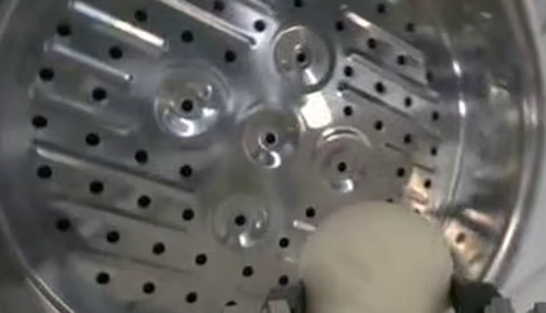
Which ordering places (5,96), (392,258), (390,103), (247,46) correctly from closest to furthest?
(392,258), (5,96), (247,46), (390,103)

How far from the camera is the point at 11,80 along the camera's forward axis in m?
0.262

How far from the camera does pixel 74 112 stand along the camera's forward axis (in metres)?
0.274

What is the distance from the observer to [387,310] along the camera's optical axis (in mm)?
213

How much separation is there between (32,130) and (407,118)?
0.219 m

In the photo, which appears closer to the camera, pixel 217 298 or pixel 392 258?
pixel 392 258

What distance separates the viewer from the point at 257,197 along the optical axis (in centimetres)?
30.9

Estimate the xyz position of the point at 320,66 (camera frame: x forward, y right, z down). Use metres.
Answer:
(0.313, 0.030, -0.055)

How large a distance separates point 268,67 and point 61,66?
0.106m

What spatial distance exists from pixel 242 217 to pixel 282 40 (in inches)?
4.26

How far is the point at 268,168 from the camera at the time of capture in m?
0.309

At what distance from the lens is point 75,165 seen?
27.7cm

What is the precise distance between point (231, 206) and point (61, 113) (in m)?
0.100

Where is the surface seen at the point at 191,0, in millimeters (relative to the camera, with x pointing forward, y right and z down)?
(285, -42, -84)

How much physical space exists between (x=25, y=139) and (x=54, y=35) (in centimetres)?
5.2

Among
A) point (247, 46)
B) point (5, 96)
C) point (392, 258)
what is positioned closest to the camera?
point (392, 258)

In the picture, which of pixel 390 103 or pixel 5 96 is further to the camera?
pixel 390 103

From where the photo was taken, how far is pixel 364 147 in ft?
1.074

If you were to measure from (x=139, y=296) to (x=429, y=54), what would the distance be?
0.237m

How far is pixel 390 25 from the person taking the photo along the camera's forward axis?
326 millimetres

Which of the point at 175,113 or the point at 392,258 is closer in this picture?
the point at 392,258

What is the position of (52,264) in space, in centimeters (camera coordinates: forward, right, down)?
(27.7, -11.1, 5.6)

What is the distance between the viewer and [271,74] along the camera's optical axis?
304mm
